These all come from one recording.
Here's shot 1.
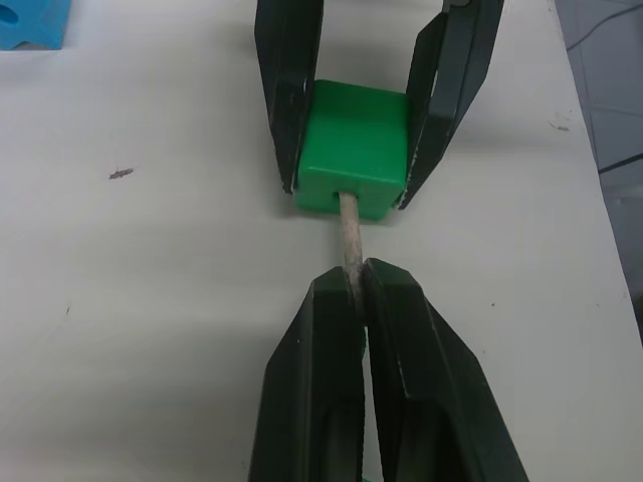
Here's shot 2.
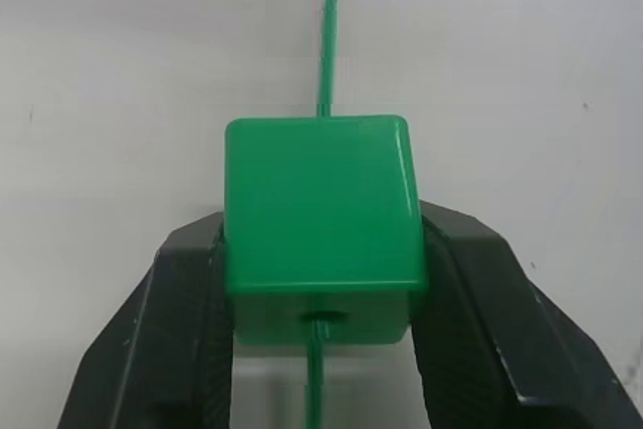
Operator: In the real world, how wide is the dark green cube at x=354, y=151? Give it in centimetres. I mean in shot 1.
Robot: 2.8 cm
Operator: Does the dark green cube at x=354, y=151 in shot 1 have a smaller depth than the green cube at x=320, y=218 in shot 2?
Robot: no
